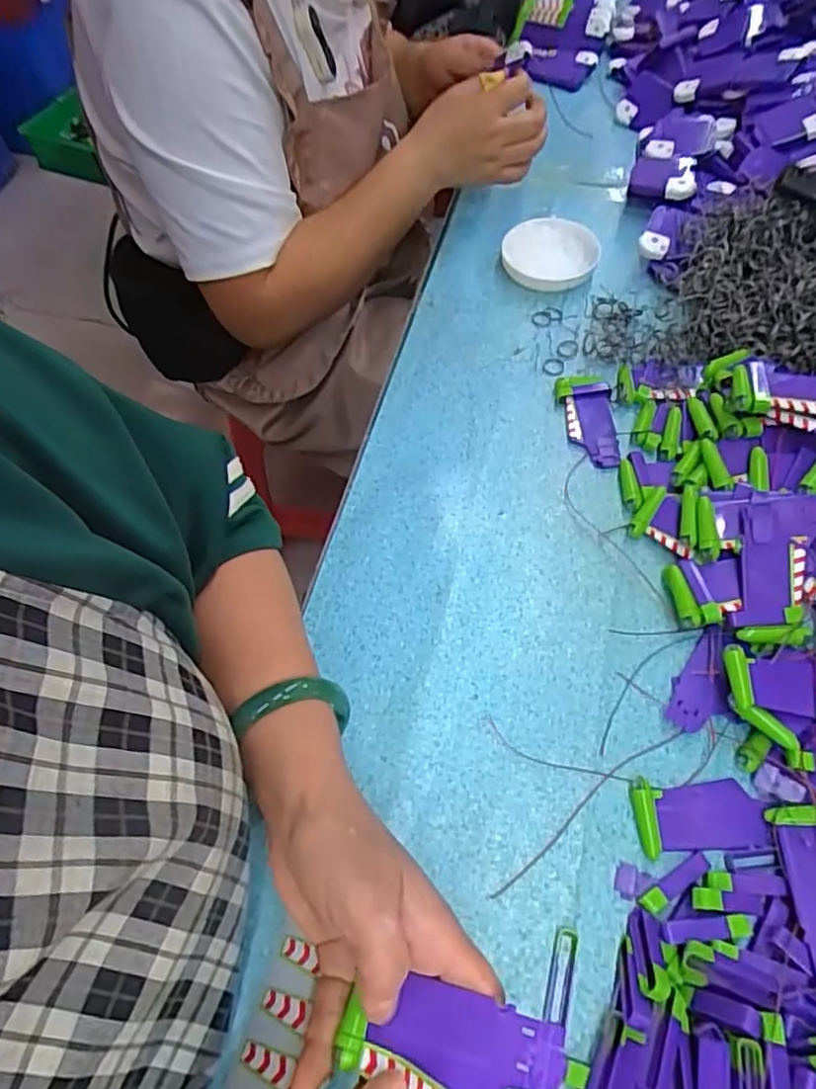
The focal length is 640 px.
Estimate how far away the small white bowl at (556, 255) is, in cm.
62.9
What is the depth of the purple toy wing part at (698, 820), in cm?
37.6
